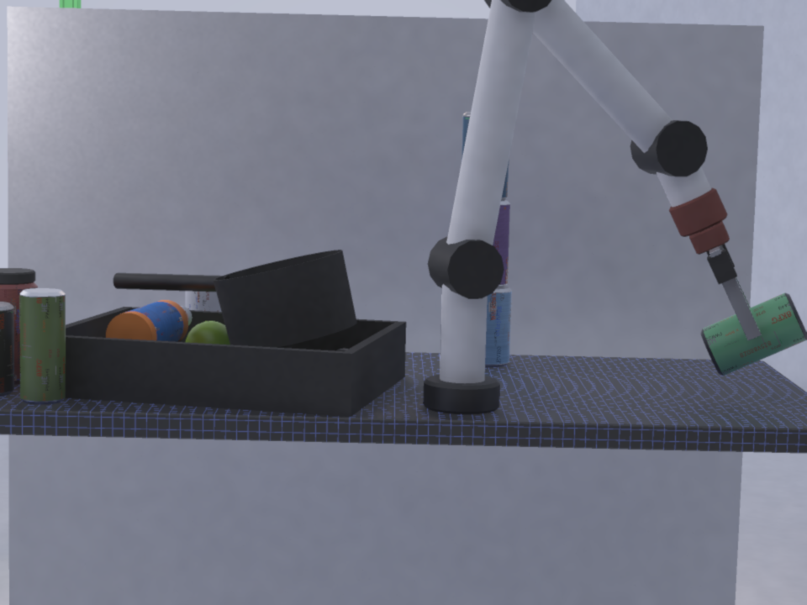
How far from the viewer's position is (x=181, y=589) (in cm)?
272.2

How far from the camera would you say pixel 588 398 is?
216.0 centimetres

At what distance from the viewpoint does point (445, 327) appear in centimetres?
204.8

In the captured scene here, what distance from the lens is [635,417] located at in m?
2.043

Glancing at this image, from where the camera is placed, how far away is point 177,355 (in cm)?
203.6

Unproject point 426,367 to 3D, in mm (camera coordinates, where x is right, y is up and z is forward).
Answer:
(32, -91, 2373)

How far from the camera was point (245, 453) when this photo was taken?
269.6cm

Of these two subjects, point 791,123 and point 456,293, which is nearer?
point 456,293

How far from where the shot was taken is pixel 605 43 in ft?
8.599

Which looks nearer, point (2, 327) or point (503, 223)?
point (2, 327)

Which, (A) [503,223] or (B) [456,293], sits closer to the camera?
(B) [456,293]

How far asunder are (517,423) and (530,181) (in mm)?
733

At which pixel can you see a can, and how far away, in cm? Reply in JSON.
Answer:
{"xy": [42, 346], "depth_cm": 201.4}

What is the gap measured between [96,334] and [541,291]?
0.756 meters

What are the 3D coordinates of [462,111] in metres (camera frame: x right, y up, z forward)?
(0.091, 0.295, 2.632)

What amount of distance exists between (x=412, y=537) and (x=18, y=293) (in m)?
0.851

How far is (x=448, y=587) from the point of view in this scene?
2.724m

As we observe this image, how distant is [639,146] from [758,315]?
0.856 ft
